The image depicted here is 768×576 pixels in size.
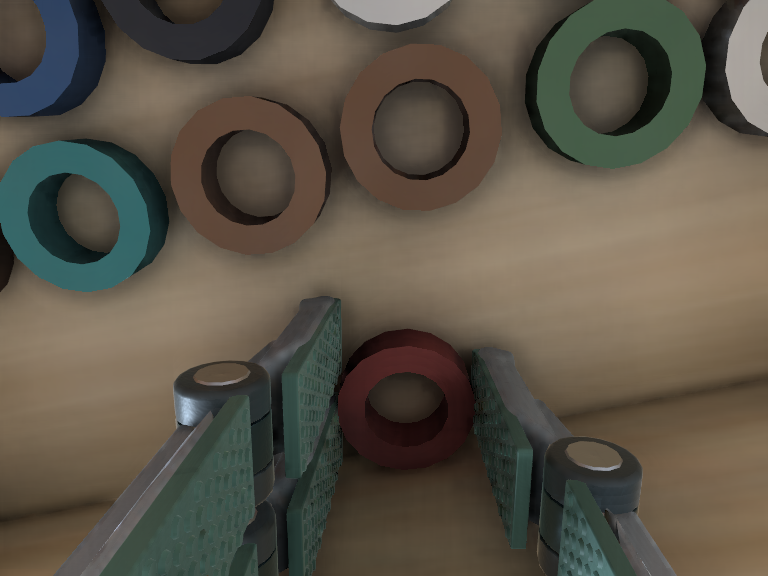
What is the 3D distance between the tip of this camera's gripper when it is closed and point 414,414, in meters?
0.033

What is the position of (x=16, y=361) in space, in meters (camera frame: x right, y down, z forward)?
(-0.131, 0.026, 0.200)

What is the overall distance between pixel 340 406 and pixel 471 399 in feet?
0.142

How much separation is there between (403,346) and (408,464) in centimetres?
4.4

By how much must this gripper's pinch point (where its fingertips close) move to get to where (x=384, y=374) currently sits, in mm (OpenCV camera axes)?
(-7, -10, 10)

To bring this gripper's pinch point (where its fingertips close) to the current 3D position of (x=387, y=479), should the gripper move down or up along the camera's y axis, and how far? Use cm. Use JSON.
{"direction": "down", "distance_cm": 2.7}

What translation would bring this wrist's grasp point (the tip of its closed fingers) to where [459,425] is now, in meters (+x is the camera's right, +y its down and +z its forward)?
(0.018, 0.008, 0.015)

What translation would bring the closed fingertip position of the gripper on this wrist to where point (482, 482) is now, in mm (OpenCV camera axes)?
(24, 23, 6)

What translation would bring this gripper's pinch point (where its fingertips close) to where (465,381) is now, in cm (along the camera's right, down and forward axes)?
(2.0, -0.8, 1.0)

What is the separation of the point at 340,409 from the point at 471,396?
0.043 m

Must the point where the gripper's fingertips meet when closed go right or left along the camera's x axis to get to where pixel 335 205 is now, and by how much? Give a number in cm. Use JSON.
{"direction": "left", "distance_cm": 2.2}

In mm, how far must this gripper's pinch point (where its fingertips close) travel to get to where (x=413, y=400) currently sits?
30

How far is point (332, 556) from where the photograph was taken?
162 mm

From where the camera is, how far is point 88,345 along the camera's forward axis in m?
0.197

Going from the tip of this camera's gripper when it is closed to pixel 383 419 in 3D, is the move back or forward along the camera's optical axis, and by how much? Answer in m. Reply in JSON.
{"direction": "forward", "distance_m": 0.030}

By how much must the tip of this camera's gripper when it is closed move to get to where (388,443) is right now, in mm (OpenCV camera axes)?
(-5, 14, 17)

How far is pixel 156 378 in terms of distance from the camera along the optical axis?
0.201 m

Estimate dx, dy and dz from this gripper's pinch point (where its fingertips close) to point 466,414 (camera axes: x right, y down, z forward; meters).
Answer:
(0.020, 0.004, 0.014)

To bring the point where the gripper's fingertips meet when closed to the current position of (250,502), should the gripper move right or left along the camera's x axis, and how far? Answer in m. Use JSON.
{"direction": "left", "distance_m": 0.034}

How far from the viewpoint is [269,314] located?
0.632ft
